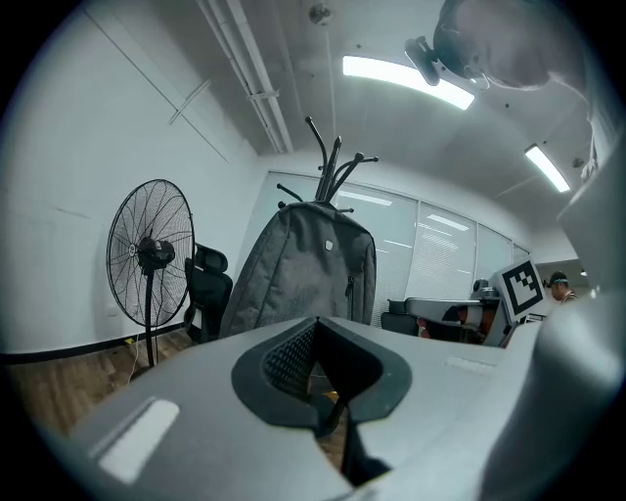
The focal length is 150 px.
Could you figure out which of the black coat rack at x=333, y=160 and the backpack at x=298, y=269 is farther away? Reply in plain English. Between the black coat rack at x=333, y=160 and the backpack at x=298, y=269, the greater distance from the camera belongs to the black coat rack.
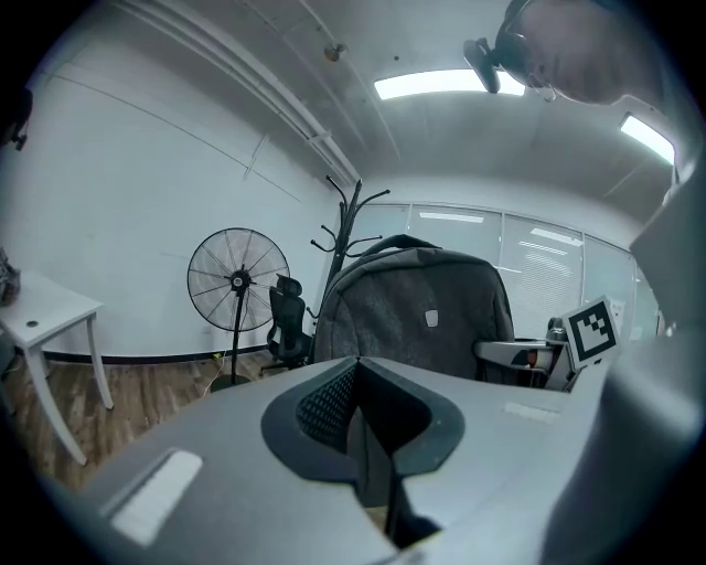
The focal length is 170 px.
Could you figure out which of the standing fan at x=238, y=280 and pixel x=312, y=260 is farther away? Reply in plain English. Between the standing fan at x=238, y=280 and pixel x=312, y=260, the greater distance from the camera belongs to pixel x=312, y=260.
